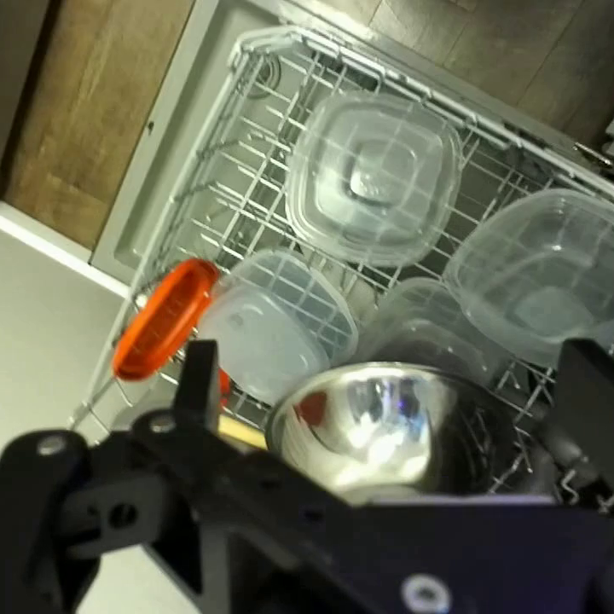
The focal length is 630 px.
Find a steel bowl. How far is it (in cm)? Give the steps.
Pixel: (383, 425)
Endpoints: (266, 435), (511, 424)
Apparent size = √((511 − 266)² + (435 − 424)²) = 245 px
Physical size ≈ 26.8 cm
Distance from the camera = focal length × physical size ÷ apparent size = 630 × 26.8 ÷ 245 = 68.9 cm
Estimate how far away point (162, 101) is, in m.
1.066
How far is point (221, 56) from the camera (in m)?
1.027
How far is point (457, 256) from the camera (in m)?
0.613
